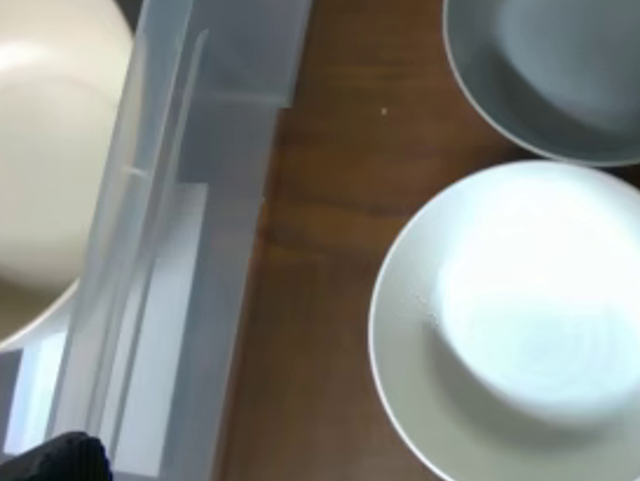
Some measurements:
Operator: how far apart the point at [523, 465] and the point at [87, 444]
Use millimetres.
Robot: I get 204mm.
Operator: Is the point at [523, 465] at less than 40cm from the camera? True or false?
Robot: True.
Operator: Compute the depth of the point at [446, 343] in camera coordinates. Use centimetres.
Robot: Roughly 30.2cm from the viewpoint.
